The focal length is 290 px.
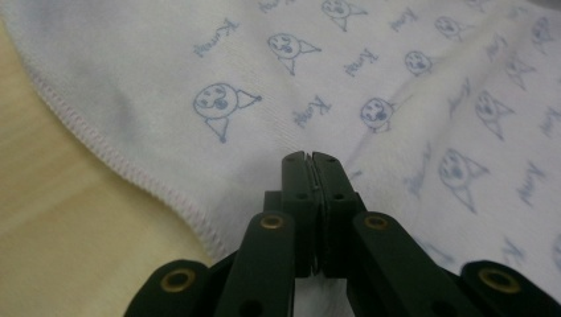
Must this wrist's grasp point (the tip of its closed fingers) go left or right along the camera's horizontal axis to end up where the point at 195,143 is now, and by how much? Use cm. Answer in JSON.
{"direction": "left", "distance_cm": 3.9}

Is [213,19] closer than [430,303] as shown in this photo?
No

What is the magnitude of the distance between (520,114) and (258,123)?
0.581ft

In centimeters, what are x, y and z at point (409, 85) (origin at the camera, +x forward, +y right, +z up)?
(16.6, 7.6, 4.2)

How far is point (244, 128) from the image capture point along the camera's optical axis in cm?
10.7

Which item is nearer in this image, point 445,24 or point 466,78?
point 466,78

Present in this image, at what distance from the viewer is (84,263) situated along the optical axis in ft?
0.294

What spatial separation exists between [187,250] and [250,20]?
4.91 inches

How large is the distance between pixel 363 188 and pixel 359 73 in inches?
3.28

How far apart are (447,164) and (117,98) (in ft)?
0.488

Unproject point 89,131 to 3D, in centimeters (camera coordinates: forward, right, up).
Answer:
(8.7, -5.8, 0.8)

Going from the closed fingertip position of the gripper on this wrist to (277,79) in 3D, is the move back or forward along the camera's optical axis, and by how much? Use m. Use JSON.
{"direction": "forward", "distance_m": 0.022}

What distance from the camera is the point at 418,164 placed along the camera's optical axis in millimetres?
125

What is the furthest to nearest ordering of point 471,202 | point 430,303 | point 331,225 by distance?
1. point 471,202
2. point 331,225
3. point 430,303

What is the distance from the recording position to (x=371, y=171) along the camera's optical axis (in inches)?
4.50

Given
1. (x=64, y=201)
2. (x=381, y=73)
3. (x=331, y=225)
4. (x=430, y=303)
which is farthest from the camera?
(x=381, y=73)

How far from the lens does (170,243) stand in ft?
0.263

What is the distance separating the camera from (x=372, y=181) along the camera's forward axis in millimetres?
110

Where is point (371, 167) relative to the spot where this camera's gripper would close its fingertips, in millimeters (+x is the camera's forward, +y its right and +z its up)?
(4, 27, 3)

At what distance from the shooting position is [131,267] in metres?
0.092

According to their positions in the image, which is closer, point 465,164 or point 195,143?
point 195,143

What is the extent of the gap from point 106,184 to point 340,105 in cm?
10.6

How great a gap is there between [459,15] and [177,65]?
226mm

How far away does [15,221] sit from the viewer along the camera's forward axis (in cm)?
9.1

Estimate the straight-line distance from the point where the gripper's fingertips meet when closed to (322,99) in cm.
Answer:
4.6

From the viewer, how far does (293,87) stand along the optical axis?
0.450 ft

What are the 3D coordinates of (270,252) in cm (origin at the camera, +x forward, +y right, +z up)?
(6.0, -0.2, -2.0)
